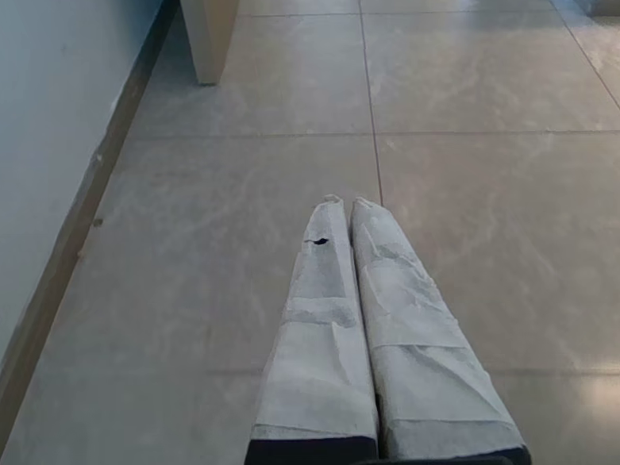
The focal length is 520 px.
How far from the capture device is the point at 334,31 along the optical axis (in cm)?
159.2

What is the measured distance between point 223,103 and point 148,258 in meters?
0.526

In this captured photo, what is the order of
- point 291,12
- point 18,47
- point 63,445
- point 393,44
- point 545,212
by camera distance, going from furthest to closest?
point 291,12
point 393,44
point 545,212
point 18,47
point 63,445

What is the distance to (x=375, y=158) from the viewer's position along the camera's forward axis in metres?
1.189

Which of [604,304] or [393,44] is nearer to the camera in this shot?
[604,304]

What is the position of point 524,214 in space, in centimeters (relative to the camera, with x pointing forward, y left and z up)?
(106.2, -43.5, 3.6)

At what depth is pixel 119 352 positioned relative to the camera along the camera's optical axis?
2.839ft

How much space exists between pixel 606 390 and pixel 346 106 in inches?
33.60

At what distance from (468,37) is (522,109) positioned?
14.53 inches

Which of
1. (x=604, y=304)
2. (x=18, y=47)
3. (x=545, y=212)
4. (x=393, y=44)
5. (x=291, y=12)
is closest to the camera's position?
(x=18, y=47)

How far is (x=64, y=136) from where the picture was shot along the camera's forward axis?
987 mm

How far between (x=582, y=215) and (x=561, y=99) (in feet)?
1.361

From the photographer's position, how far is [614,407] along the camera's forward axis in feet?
2.578

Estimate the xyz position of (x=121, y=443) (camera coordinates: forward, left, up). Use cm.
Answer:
(76.1, 28.2, -31.6)

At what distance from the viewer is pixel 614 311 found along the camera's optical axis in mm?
902

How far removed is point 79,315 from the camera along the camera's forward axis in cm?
91.7

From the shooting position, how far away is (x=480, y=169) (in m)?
1.155

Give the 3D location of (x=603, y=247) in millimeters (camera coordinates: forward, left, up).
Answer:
(996, -560, -30)

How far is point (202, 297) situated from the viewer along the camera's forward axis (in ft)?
3.081

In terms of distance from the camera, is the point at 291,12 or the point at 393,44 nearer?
the point at 393,44

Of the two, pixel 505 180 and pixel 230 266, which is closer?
pixel 230 266

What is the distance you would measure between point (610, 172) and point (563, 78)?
1.229 feet

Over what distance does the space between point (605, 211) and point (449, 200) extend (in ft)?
1.020
